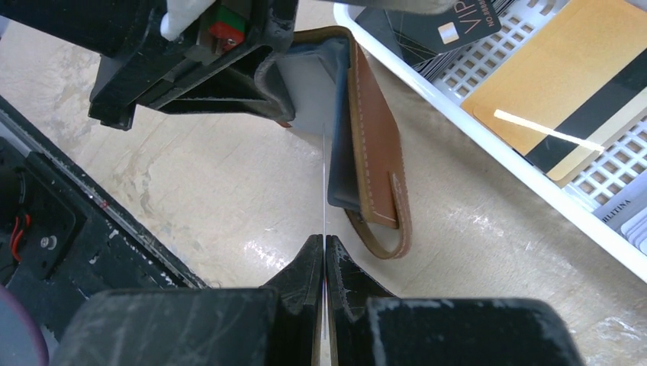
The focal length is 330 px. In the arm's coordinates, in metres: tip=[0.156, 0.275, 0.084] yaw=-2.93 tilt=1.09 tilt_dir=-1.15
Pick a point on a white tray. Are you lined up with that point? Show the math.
White tray: at (609, 173)
Spot straight below the gripper: (368, 253)
Offset right in the image ~ 0.132 m
Offset up in the image ~ 0.038 m
Image right, in the arm's axes = (cos(yaw), sin(yaw)) = (cos(-2.93), sin(-2.93)) = (-0.978, -0.210)
Image up, in the arm's axes = (-sin(yaw), cos(yaw)) = (0.210, -0.978)
Move = offset right * image right + offset up * image up = 0.132 * (-0.978, -0.210) + 0.038 * (0.210, -0.978) = (-0.121, -0.065) m
Target = tip + move = (0.156, 0.275) + (-0.121, -0.065) = (0.035, 0.210) m
Distance to move = sqrt((-0.121)**2 + (-0.065)**2) = 0.137 m
Lined up (within 0.02 m)? 0.137 >= 0.02, so no
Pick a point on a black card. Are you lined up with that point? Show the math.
Black card: at (445, 30)
Spot straight below the gripper: (368, 253)
Offset right in the image ~ 0.059 m
Offset up in the image ~ 0.120 m
Image right, in the arm's axes = (cos(yaw), sin(yaw)) = (cos(-2.93), sin(-2.93)) = (-0.978, -0.210)
Image up, in the arm's axes = (-sin(yaw), cos(yaw)) = (0.210, -0.978)
Move = offset right * image right + offset up * image up = 0.059 * (-0.978, -0.210) + 0.120 * (0.210, -0.978) = (-0.033, -0.130) m
Target = tip + move = (0.156, 0.275) + (-0.033, -0.130) = (0.123, 0.145) m
Distance to move = sqrt((-0.033)**2 + (-0.130)**2) = 0.134 m
Lined up (within 0.02 m)? 0.134 >= 0.02, so no
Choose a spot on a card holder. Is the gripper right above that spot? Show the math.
Card holder: at (342, 110)
Spot straight below the gripper: (368, 253)
Offset right in the image ~ 0.016 m, ignoring height (the point only appears left of the landing spot because of the viewpoint)
Offset up in the image ~ 0.053 m
Image right, in the arm's axes = (cos(yaw), sin(yaw)) = (cos(-2.93), sin(-2.93)) = (-0.978, -0.210)
Image up, in the arm's axes = (-sin(yaw), cos(yaw)) = (0.210, -0.978)
Move = offset right * image right + offset up * image up = 0.016 * (-0.978, -0.210) + 0.053 * (0.210, -0.978) = (-0.005, -0.055) m
Target = tip + move = (0.156, 0.275) + (-0.005, -0.055) = (0.151, 0.220) m
Distance to move = sqrt((-0.005)**2 + (-0.055)**2) = 0.055 m
Lined up (within 0.02 m)? 0.055 >= 0.02, so no
